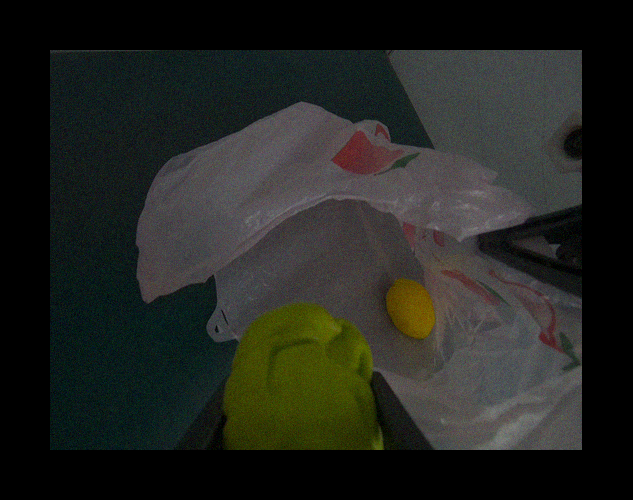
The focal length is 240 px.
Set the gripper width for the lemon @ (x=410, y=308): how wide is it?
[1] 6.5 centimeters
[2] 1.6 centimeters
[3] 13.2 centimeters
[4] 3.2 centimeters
[1]

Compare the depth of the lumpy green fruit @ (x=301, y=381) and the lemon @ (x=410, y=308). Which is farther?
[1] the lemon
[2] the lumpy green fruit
[1]

